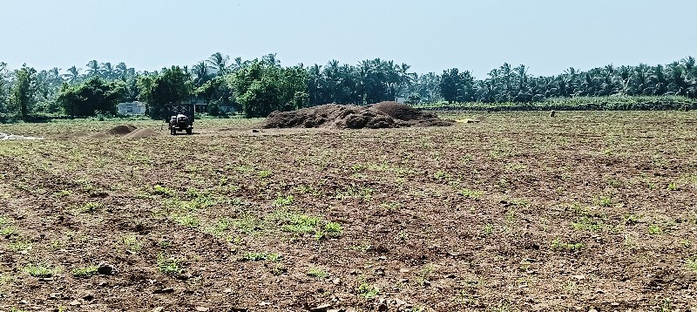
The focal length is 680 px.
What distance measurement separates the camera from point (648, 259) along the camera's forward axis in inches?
387

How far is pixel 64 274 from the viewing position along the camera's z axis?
9016 millimetres

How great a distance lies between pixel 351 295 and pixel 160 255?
337 cm

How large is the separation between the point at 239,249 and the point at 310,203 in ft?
14.5

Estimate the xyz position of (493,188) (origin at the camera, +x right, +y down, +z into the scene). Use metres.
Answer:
(3.61, 0.81, 16.80)

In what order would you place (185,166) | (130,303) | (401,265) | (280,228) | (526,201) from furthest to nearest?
(185,166) → (526,201) → (280,228) → (401,265) → (130,303)

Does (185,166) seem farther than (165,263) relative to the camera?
Yes

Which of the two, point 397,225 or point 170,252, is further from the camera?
point 397,225

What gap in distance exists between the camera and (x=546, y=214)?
13312mm

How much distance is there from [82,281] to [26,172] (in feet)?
45.4

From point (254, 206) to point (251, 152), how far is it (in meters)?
13.6

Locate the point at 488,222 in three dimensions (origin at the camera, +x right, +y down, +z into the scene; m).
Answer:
(2.60, 1.24, 12.55)

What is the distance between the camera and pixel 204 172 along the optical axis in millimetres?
20609

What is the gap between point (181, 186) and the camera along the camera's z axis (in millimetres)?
17344

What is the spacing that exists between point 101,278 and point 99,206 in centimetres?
577

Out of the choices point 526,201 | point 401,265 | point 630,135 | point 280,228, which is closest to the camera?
point 401,265

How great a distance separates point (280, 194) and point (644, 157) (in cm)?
1414

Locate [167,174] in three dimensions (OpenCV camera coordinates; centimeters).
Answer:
(-536, 56, 2002)

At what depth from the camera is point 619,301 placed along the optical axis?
25.9ft

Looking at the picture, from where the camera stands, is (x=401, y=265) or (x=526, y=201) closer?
(x=401, y=265)

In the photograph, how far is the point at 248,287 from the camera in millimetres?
8578

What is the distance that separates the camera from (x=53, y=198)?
609 inches

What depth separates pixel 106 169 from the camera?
2153cm
